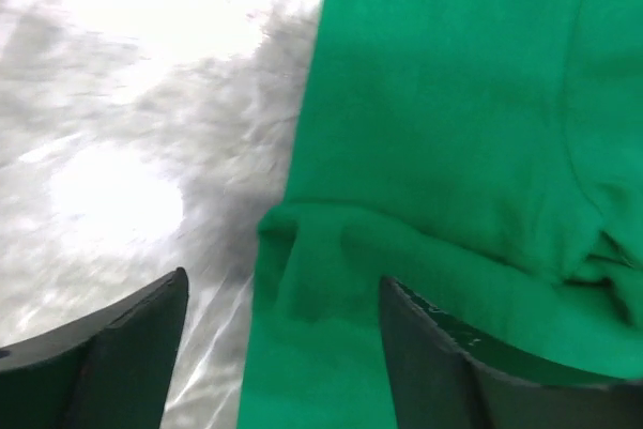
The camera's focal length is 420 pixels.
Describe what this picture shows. A creased green cloth lies on a shiny, mottled grey surface, with two dark gripper fingers reaching in from the bottom.
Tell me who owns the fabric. Can't tell from the photo.
The green shirt seen at (x=440, y=134) sits on which side of the fingers, left or right? right
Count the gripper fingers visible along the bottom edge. There are two gripper fingers in view.
